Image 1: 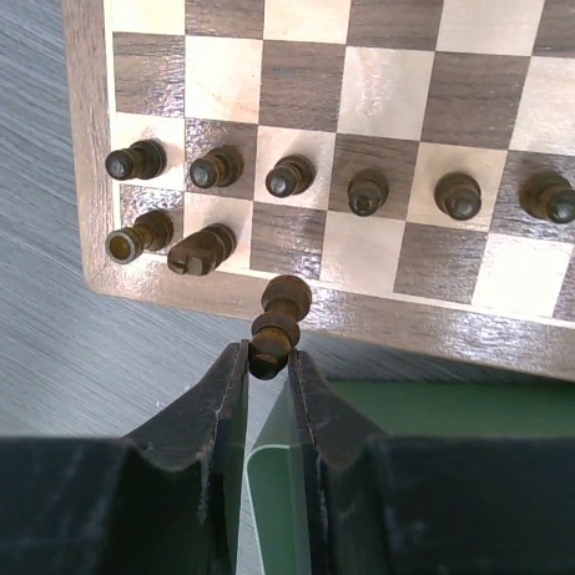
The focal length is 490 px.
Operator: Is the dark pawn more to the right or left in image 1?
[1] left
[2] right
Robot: 1
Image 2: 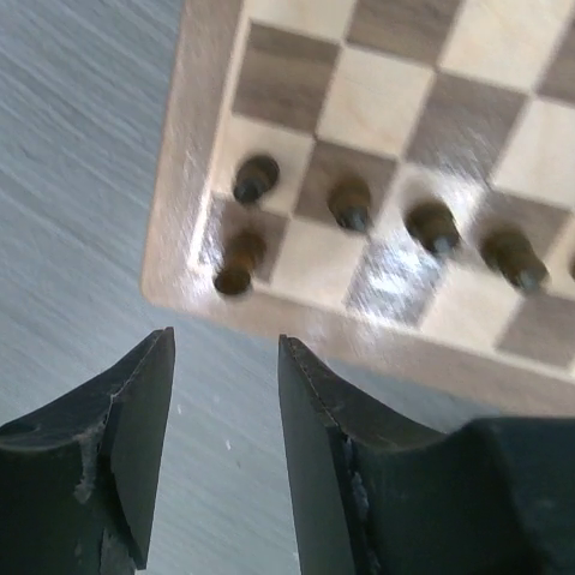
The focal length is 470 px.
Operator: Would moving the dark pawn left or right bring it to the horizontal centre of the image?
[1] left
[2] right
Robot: 1
